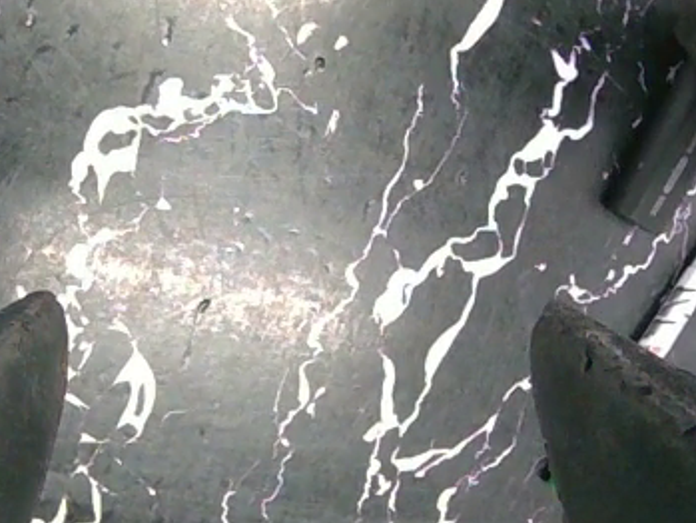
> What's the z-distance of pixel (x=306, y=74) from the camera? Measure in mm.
Roughly 253 millimeters from the viewpoint.
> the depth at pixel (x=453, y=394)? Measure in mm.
Somewhere near 311 millimeters.
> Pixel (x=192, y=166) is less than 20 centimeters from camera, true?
no
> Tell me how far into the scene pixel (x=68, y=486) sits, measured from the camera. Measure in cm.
About 26.3 centimeters from the camera.
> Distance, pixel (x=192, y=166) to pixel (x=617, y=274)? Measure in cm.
I'd say 16.8 centimeters.
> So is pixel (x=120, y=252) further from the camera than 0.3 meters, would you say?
no
